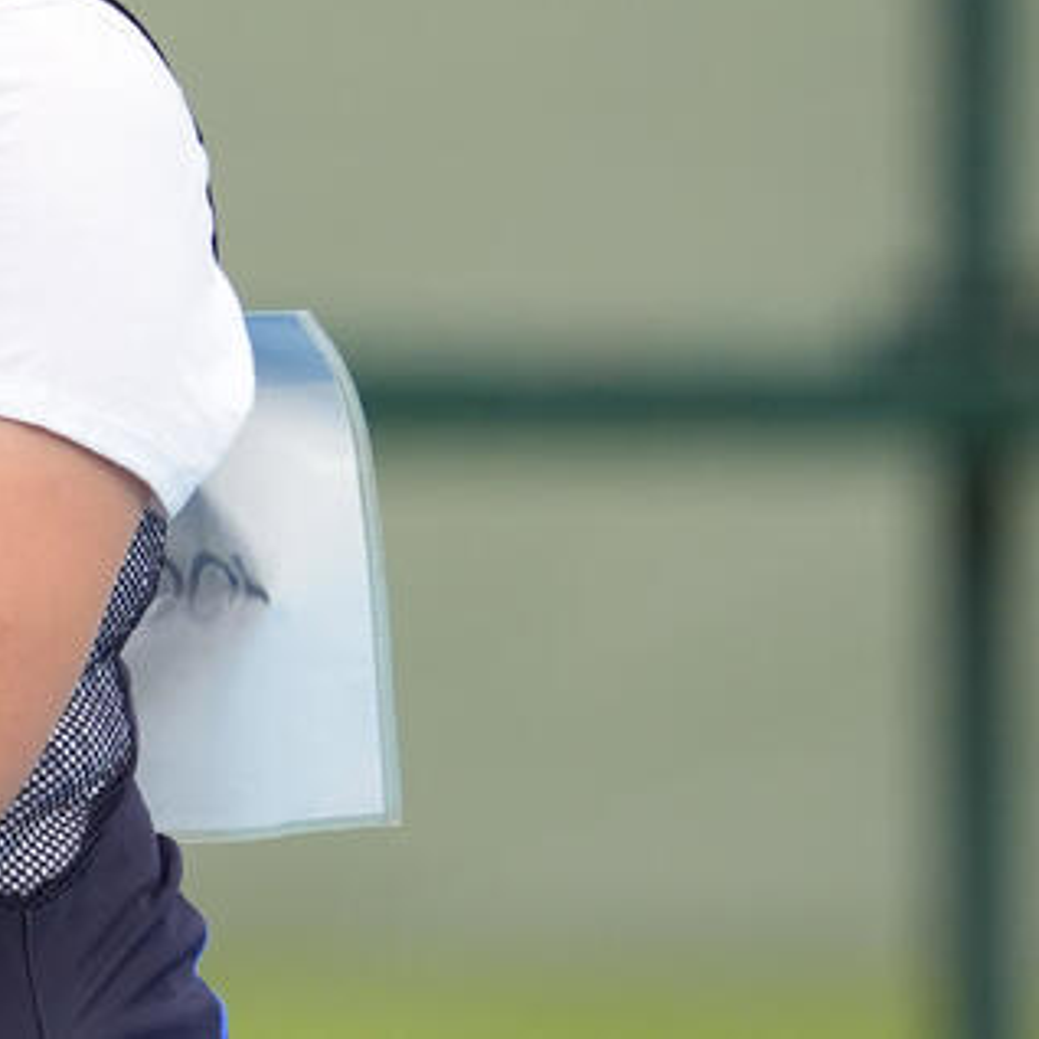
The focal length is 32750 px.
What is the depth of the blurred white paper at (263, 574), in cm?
1091.1
